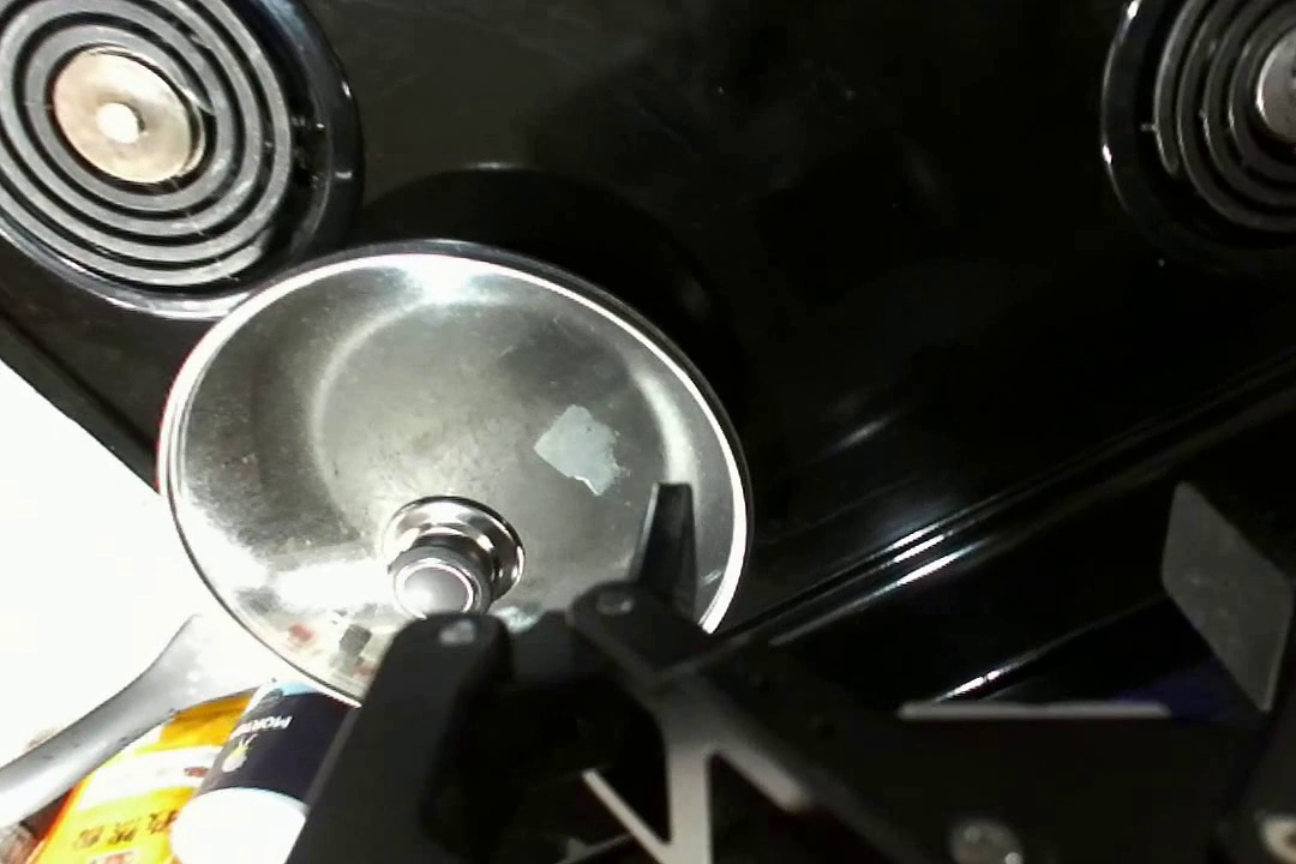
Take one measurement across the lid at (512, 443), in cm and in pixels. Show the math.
True size: about 25.6 cm
Edges: (172, 511), (716, 403)
Size in pixels = sqrt((716 - 172)^2 + (511 - 403)^2) = 555 px
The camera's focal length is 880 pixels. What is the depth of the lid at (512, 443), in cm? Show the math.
Depth = focal length * true size / size in pixels = 880 * 25.6 / 555 = 40.6 cm
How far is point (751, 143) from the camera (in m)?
0.42
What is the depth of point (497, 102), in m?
0.40
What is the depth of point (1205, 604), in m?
0.15
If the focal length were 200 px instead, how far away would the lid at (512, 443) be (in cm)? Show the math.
Depth = focal length * true size / size in pixels = 200 * 25.6 / 555 = 9.2 cm
